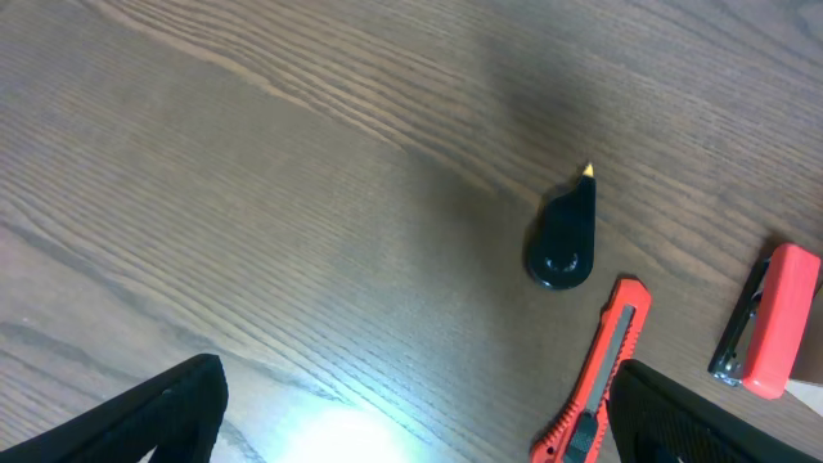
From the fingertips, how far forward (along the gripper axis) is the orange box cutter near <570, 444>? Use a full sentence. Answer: The gripper's remaining advance to be level with the orange box cutter near <570, 444> is 11.3 centimeters.
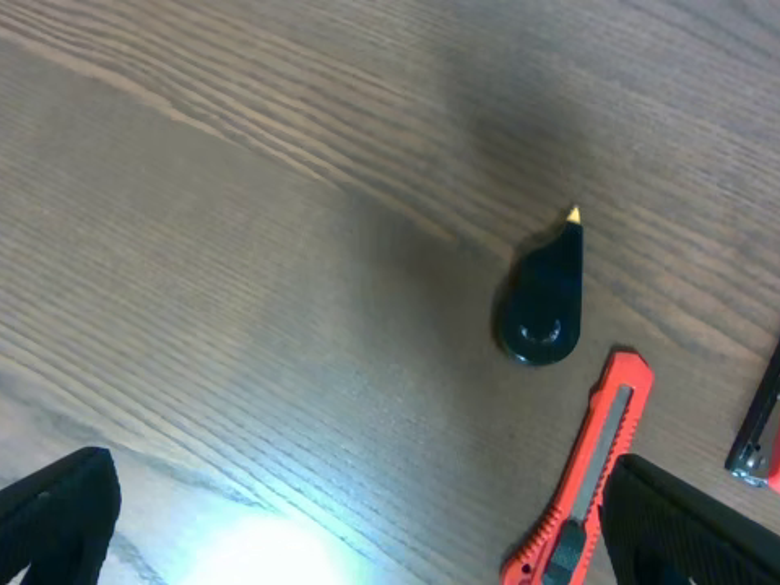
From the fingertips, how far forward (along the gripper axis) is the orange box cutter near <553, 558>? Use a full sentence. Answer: The gripper's remaining advance to be level with the orange box cutter near <553, 558> is 11.4 centimeters.
